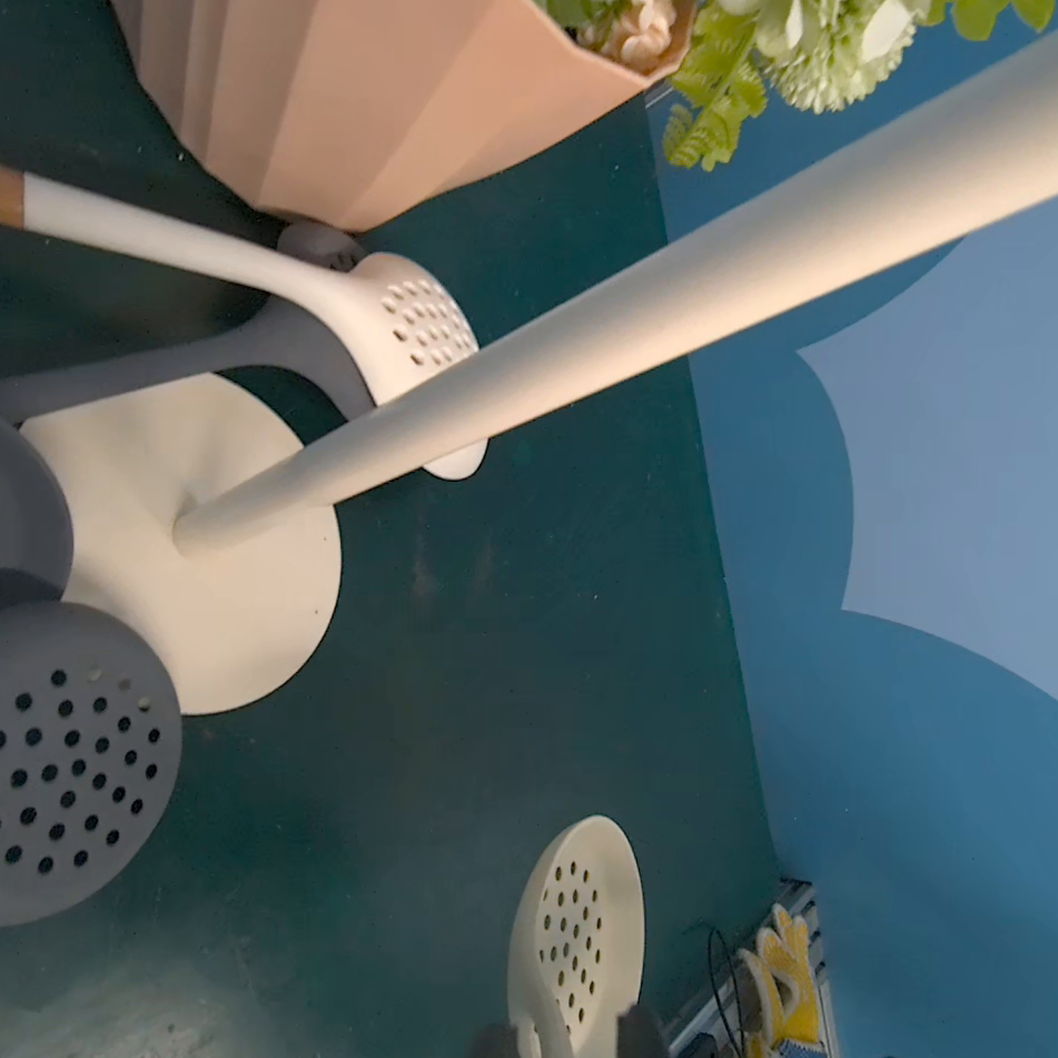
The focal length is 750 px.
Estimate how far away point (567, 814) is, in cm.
47.8
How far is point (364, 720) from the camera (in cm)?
37.3
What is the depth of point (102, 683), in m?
0.251
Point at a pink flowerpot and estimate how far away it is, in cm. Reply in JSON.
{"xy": [353, 67], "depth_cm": 25.1}
